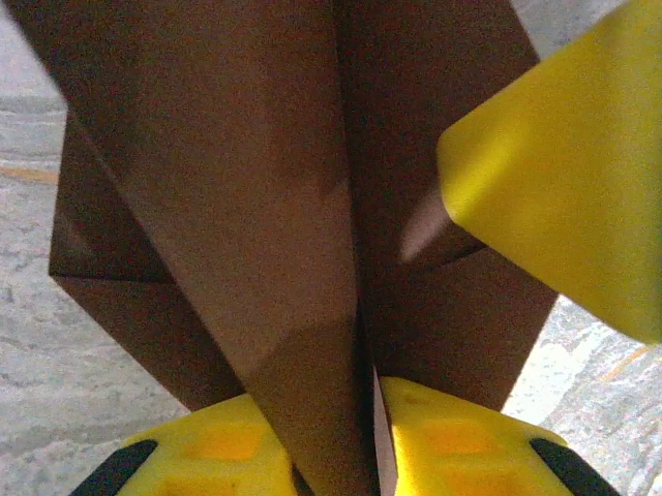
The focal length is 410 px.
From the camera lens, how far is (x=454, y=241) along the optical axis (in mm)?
83

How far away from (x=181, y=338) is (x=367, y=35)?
76mm

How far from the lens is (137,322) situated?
82mm

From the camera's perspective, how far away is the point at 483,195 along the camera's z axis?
5.9 cm

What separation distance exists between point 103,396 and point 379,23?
0.102 metres

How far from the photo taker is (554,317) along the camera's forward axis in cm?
12.1

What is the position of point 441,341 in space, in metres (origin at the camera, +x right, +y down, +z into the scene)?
(0.022, 0.019, 0.084)

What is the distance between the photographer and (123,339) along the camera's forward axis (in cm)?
8.4

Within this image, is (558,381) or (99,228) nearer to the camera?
(99,228)

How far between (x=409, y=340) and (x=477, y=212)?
0.111 ft

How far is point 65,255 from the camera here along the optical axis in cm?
8.1

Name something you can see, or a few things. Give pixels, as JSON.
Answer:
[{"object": "plane", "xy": [269, 207]}]

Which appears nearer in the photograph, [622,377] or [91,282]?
[91,282]

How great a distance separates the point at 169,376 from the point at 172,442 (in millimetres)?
22

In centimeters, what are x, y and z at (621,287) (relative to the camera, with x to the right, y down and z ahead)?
(2.9, 0.4, 4.1)

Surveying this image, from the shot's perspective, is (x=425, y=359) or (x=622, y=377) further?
(x=622, y=377)

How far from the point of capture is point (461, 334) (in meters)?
0.085

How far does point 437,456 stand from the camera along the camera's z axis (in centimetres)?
6.0
